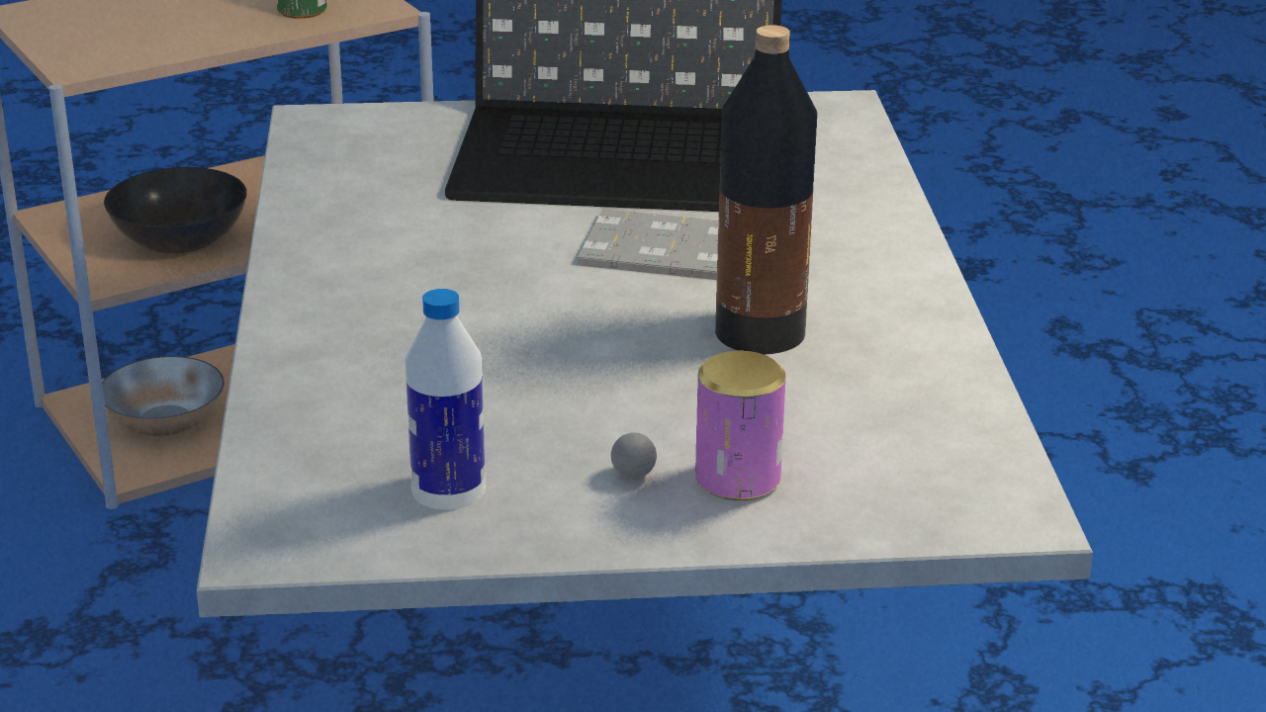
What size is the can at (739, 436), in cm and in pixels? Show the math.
Real size ≈ 12.6 cm
Edge pixels: (738, 500), (742, 351)
Size in the image = sqrt((742 - 738)^2 + (500 - 351)^2) = 149 px
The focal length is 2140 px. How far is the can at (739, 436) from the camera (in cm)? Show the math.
Distance from the camera = focal length * real size / size in the image = 2140 * 12.6 / 149 = 181.0 cm
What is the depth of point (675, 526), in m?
1.797
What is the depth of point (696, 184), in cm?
235.6
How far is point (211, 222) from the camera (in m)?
2.862
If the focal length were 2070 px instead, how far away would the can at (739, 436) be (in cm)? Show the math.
Distance from the camera = focal length * real size / size in the image = 2070 * 12.6 / 149 = 175.0 cm
